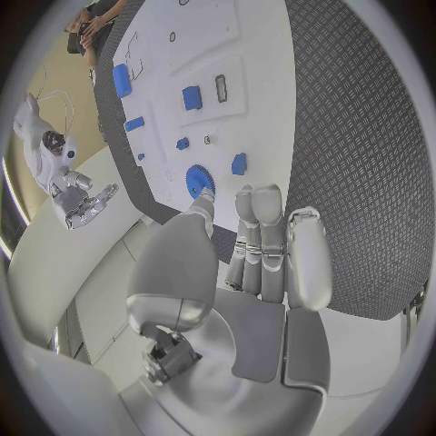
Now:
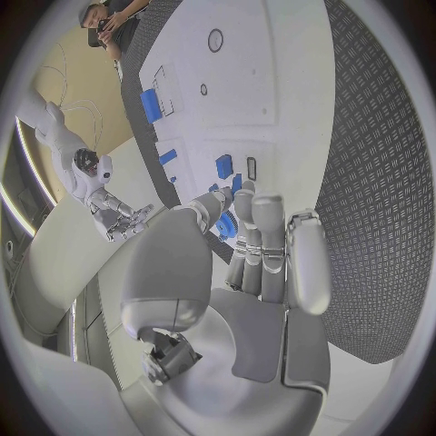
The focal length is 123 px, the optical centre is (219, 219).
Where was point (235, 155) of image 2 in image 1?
[203, 84]
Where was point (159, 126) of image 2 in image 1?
[128, 101]
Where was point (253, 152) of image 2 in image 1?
[221, 70]
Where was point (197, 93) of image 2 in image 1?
[166, 42]
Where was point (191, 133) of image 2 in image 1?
[158, 89]
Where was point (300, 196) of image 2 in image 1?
[277, 100]
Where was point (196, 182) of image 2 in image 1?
[164, 149]
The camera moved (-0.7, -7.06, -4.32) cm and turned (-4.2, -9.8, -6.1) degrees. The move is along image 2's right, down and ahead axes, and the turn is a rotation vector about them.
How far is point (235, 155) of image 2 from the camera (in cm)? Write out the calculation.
Same point in image 1: (203, 84)
Lens distortion: too large to triangulate
Depth by eye ≈ 14.4 cm
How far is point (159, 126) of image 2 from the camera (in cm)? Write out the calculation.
Same point in image 1: (128, 101)
Lens distortion: too large to triangulate
Depth by eye ≈ 25.7 cm
